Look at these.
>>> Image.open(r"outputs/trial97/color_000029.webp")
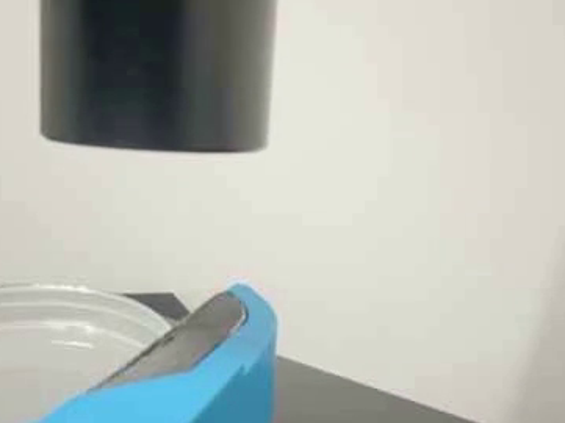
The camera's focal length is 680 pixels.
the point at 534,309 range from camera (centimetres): 34
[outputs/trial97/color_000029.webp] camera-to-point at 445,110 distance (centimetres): 33
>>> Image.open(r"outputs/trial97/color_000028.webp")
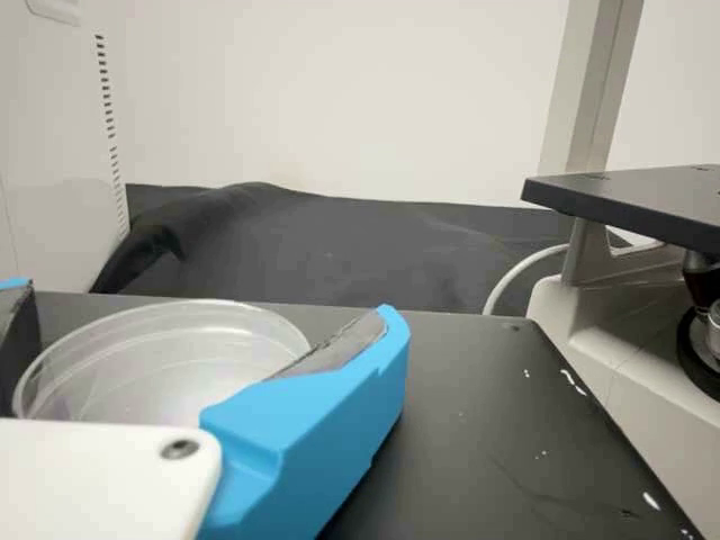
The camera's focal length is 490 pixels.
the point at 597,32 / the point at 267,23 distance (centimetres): 85
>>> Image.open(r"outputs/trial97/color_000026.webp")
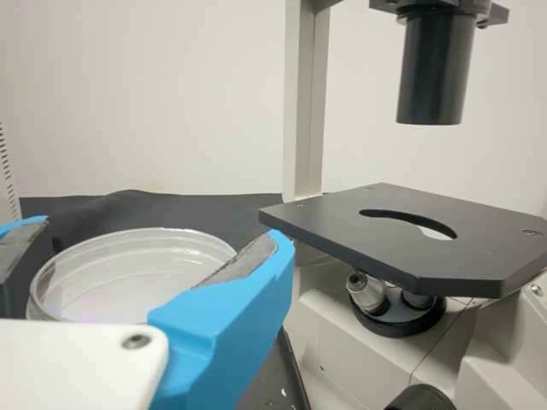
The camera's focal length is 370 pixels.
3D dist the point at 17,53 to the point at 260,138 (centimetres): 70
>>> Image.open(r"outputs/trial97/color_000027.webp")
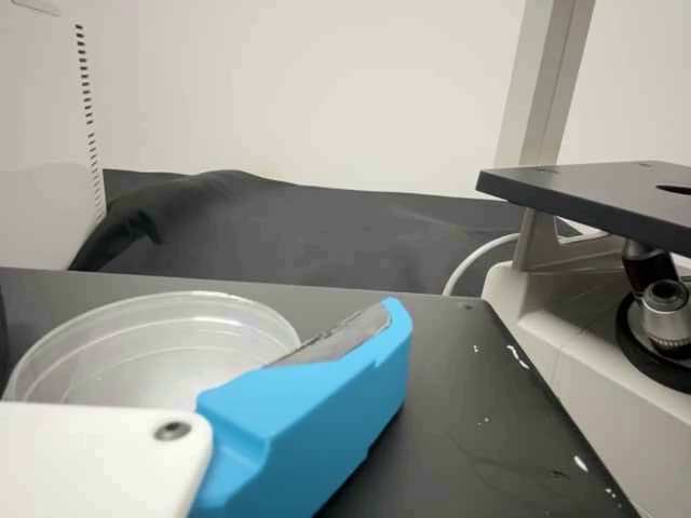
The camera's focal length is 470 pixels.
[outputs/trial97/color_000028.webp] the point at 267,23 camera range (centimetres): 99
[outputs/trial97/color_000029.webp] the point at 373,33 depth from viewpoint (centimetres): 34
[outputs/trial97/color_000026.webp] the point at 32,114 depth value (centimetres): 108
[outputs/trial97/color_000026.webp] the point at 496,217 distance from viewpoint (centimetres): 32
